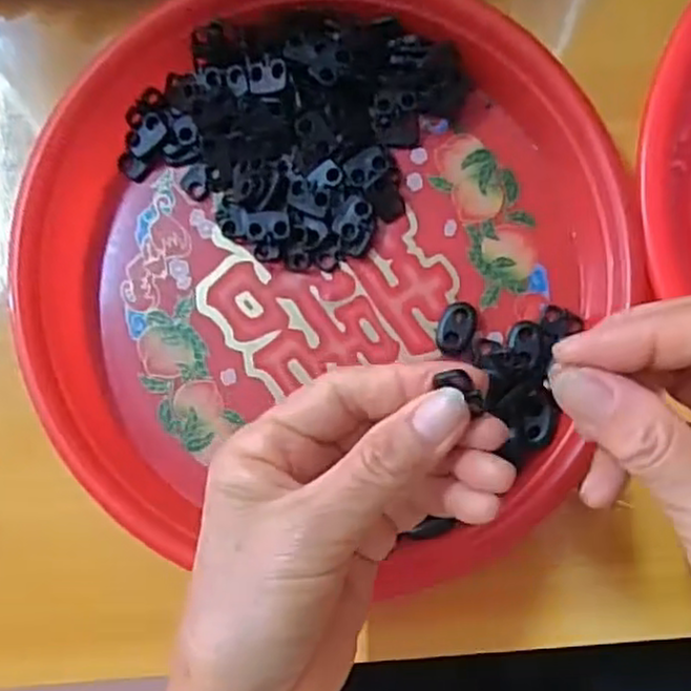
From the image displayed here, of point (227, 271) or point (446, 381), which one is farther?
point (227, 271)

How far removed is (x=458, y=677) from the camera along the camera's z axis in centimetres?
39.7

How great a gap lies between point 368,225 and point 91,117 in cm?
11.6

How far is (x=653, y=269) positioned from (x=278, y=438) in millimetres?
163

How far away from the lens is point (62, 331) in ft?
1.06

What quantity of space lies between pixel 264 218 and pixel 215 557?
15.1 centimetres

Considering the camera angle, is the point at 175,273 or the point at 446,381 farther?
the point at 175,273

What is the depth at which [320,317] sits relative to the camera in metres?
0.33

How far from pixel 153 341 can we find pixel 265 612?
0.509 ft

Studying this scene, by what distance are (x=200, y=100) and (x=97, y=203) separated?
0.06 meters

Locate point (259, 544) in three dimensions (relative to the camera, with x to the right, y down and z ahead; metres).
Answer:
(-0.025, 0.059, 0.219)

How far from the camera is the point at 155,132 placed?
1.117 ft

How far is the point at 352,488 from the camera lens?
0.708 feet

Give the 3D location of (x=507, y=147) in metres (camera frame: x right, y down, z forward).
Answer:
(0.069, -0.080, 0.328)

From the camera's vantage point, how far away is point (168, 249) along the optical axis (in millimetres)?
339

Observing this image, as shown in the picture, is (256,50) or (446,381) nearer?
(446,381)

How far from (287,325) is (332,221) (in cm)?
4.6

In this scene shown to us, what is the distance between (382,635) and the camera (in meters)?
0.31

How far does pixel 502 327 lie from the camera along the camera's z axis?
318 mm

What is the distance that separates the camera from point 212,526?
9.07 inches

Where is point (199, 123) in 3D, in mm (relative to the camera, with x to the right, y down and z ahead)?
(-58, -87, 339)
